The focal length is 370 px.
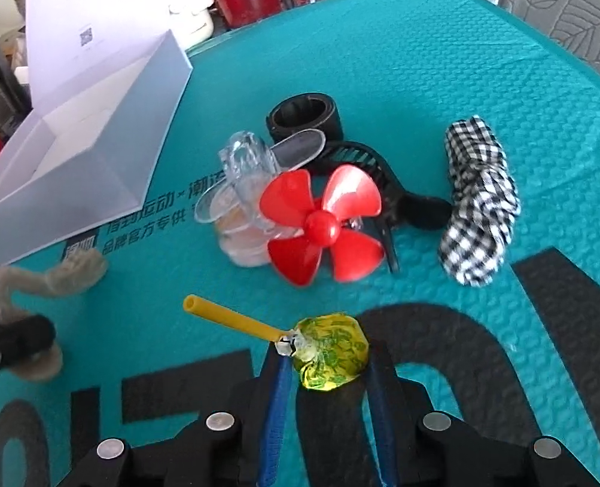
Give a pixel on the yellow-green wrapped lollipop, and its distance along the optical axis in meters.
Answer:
[331,354], 0.105 meters

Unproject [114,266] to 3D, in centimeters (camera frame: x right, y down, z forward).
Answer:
(-11.4, 1.3, 20.5)

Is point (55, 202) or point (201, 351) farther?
point (55, 202)

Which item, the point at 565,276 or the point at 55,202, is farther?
the point at 55,202

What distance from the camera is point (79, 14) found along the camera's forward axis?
32.3 centimetres

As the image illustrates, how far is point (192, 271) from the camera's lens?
0.597ft

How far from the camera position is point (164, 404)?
0.141 metres

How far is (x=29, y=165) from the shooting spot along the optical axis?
0.349 meters

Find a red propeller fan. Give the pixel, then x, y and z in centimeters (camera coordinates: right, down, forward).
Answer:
(317, 226), at (0.7, -0.6, 14.2)

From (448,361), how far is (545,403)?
0.040m

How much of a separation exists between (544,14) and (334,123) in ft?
1.203

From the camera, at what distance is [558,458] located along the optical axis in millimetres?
51

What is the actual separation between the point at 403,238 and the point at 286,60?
0.225 m

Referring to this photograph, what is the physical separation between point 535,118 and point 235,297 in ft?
0.632

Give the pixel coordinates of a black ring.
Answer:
(304, 115)

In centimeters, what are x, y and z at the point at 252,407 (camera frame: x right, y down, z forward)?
(-1.2, 3.8, 8.0)

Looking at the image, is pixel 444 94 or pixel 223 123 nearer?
pixel 444 94

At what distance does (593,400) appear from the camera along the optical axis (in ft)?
0.293

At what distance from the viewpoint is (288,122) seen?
0.686 ft

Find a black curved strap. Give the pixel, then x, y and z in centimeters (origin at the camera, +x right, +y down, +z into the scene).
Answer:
(395, 199), at (3.9, -1.8, 14.6)

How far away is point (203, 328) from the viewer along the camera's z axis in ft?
0.523

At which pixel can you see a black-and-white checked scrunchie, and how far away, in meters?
(480, 199), 0.122 meters

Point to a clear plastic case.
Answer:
(240, 199)
